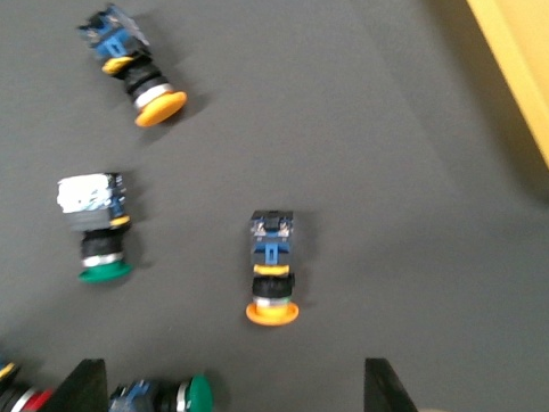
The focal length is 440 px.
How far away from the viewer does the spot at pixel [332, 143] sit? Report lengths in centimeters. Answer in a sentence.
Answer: From the viewpoint of this photo, the spot at pixel [332, 143] is 33 centimeters away.
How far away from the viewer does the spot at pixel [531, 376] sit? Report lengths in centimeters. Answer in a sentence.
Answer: From the viewpoint of this photo, the spot at pixel [531, 376] is 36 centimeters away.
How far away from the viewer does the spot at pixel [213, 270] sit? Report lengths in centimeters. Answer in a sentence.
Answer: From the viewpoint of this photo, the spot at pixel [213, 270] is 35 centimeters away.
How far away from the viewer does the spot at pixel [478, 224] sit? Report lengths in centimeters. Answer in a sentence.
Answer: From the viewpoint of this photo, the spot at pixel [478, 224] is 34 centimeters away.
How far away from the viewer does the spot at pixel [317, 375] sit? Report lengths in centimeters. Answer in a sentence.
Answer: From the viewpoint of this photo, the spot at pixel [317, 375] is 36 centimeters away.
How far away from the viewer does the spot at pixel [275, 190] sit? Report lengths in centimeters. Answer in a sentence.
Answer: From the viewpoint of this photo, the spot at pixel [275, 190] is 34 centimeters away.
